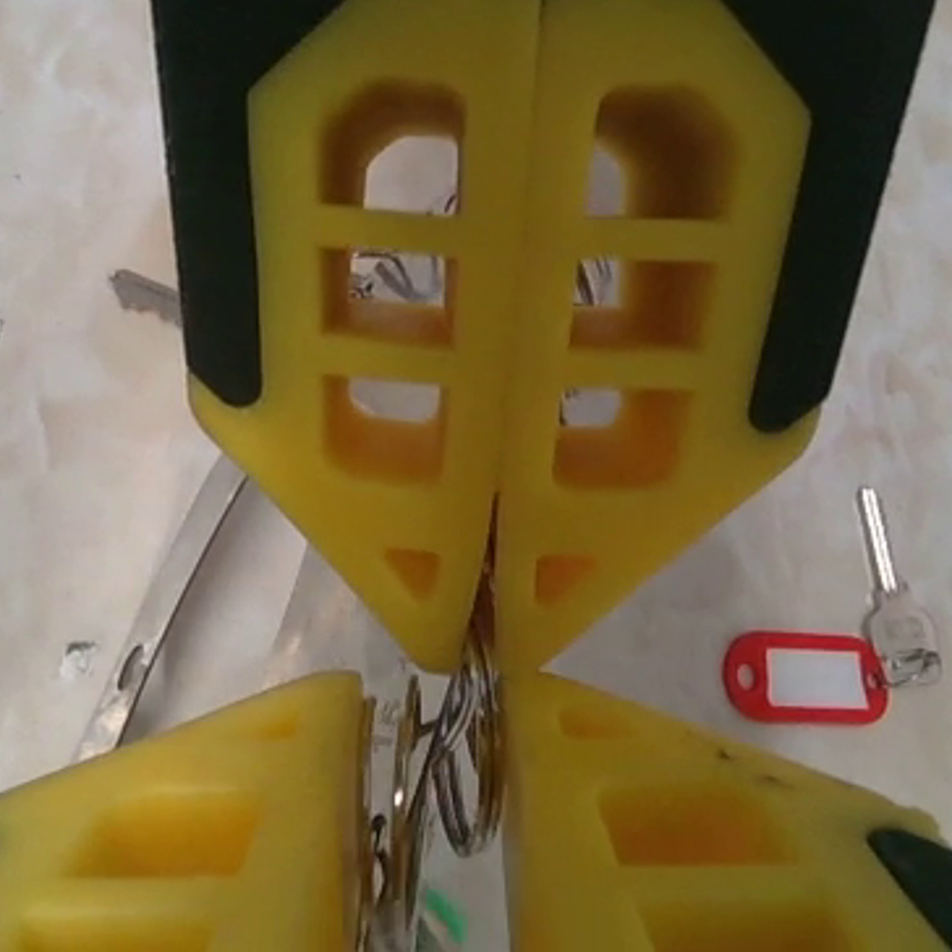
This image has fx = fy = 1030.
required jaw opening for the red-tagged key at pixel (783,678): 2.1 cm
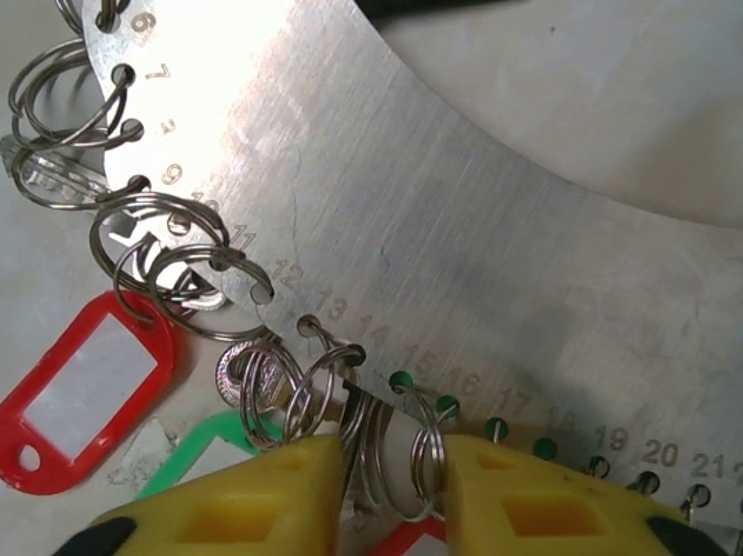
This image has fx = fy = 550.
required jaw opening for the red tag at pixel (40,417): 2.2 cm
